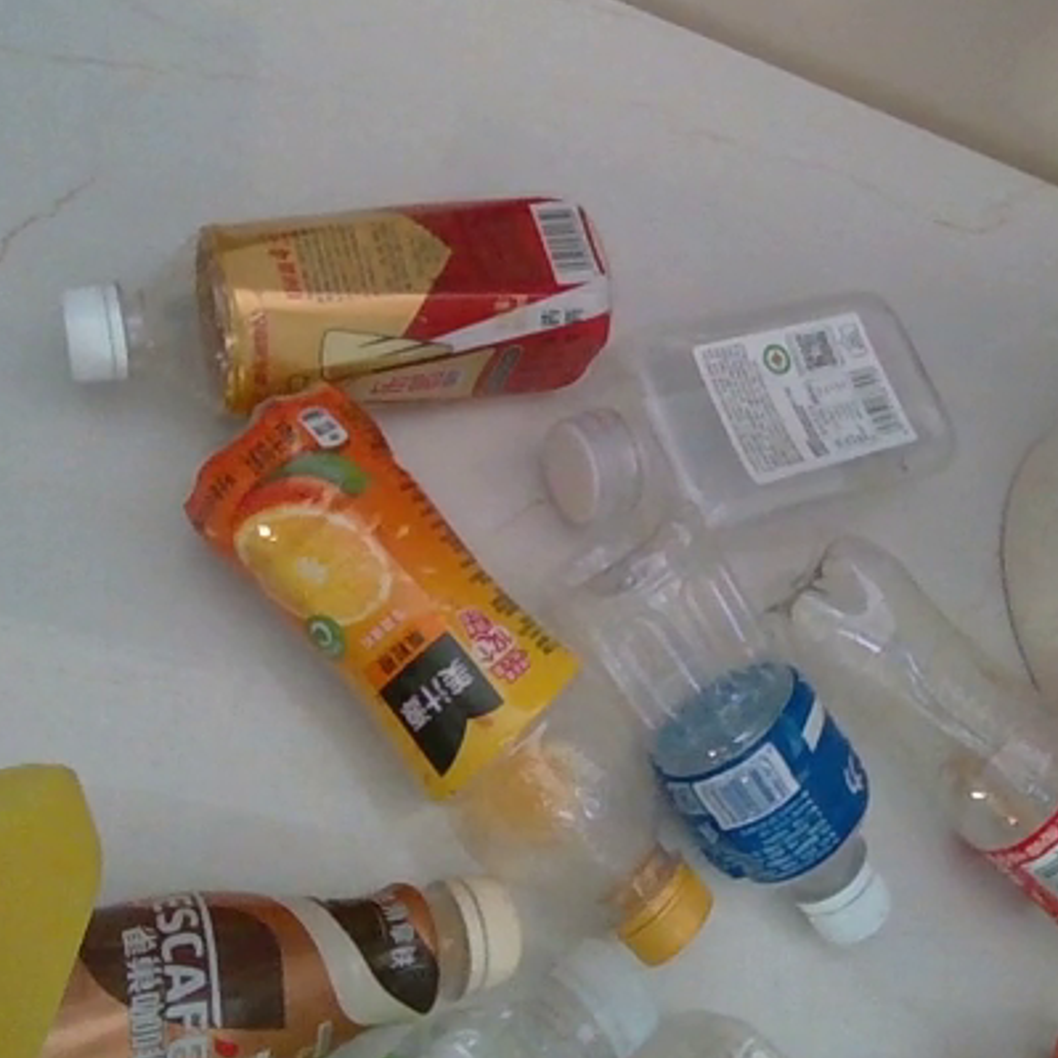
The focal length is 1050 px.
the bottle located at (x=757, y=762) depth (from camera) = 32.3 cm
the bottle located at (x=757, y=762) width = 5.8 cm
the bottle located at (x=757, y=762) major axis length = 15.6 cm
